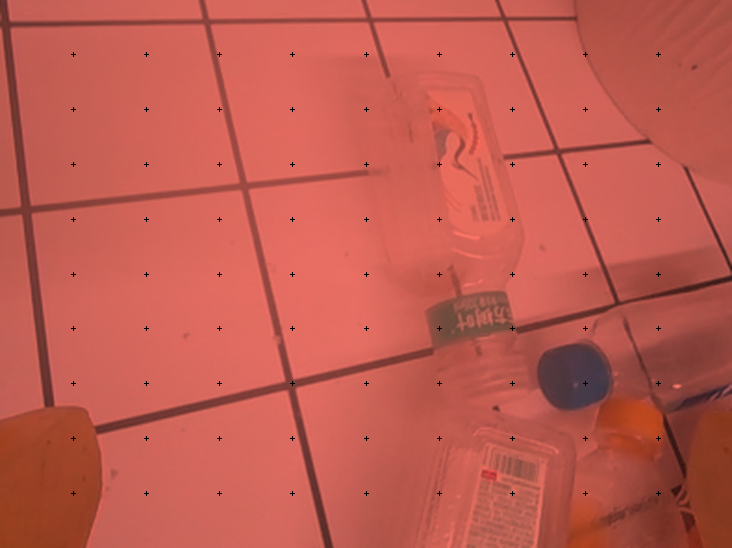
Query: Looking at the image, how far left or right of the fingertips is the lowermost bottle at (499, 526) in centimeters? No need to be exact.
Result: Right: 4 cm
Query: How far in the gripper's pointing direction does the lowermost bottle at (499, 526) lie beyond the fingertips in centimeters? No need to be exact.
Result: 12 cm
